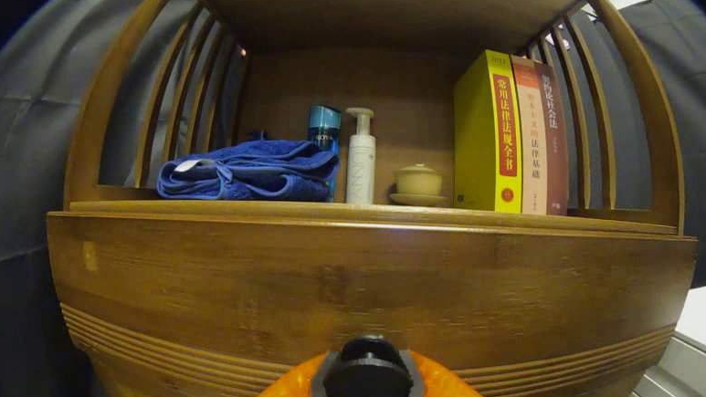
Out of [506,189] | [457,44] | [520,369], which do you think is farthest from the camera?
[457,44]

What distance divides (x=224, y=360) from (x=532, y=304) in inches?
8.38

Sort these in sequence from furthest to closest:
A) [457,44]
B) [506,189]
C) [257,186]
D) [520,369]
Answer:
[457,44] > [506,189] > [257,186] > [520,369]

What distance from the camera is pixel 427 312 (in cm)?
16.2

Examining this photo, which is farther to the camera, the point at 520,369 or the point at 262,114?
the point at 262,114

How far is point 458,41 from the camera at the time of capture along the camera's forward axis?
51.3 cm

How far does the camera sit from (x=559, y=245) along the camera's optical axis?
6.39 inches

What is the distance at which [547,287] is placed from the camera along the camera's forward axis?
160 millimetres

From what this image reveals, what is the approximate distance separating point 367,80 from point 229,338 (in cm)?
58.5

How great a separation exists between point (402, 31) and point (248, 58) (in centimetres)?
33.5

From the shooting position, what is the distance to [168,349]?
0.532 ft

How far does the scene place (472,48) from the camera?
1.741 ft

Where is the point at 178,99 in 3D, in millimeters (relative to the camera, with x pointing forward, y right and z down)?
(365, -255, -176)

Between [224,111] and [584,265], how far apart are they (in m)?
0.605

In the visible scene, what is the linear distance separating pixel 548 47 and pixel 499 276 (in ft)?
1.728

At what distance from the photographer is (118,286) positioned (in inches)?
6.67

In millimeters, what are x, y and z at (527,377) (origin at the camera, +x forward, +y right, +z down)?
(148, 124, 141)

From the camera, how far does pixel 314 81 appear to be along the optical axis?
1.946ft

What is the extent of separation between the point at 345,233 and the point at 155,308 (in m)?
0.153

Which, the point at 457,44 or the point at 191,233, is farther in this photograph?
the point at 457,44

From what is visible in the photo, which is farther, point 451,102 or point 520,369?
point 451,102

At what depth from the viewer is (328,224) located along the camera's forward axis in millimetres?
170

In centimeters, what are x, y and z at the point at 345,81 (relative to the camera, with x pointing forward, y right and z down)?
(59.0, -1.8, -28.5)
